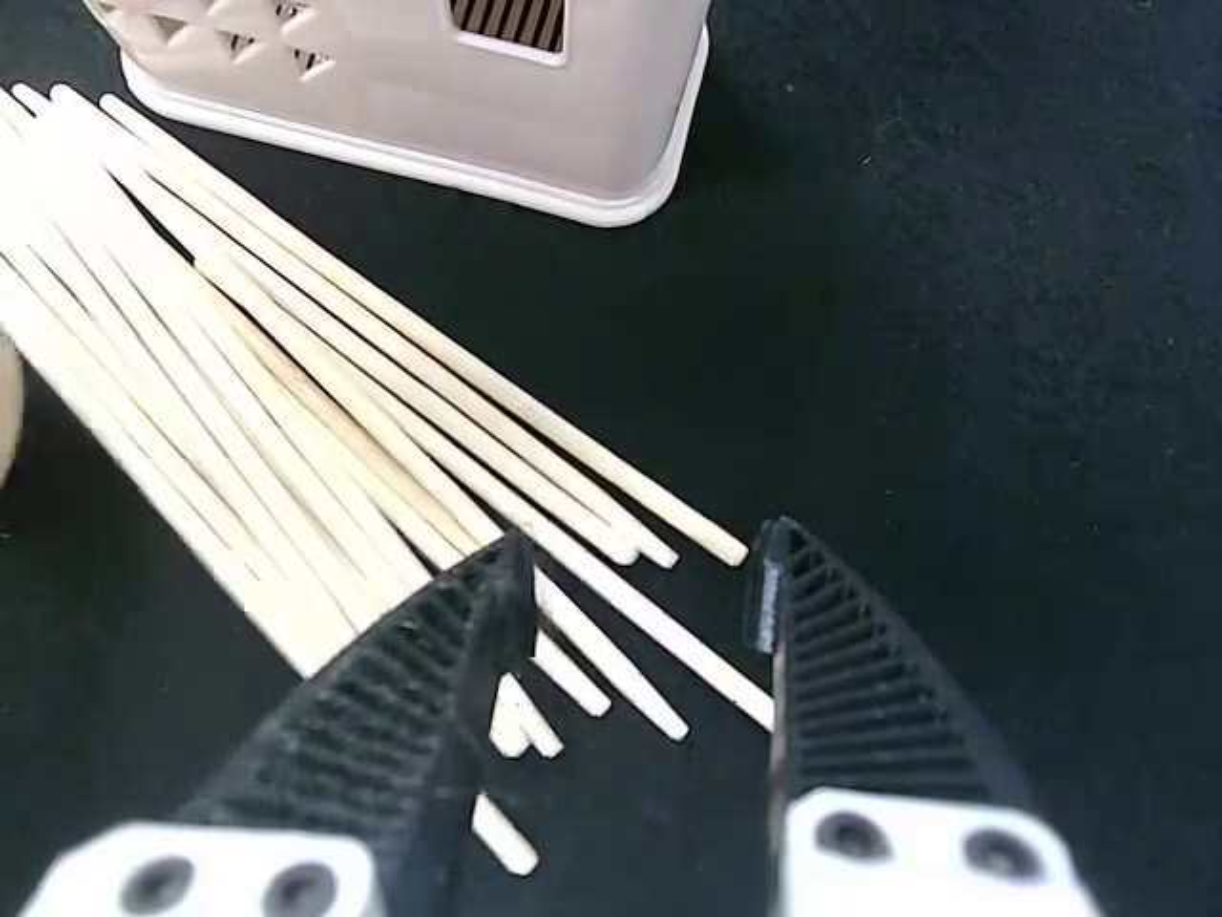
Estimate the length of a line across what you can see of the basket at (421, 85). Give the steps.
Physical size ≈ 13.3 cm
Opposite edges: (159, 113), (692, 113)
Apparent size = 692 - 159 = 533 px
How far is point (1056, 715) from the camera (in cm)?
19.6
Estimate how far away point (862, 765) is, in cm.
8.9
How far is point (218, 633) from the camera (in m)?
0.19
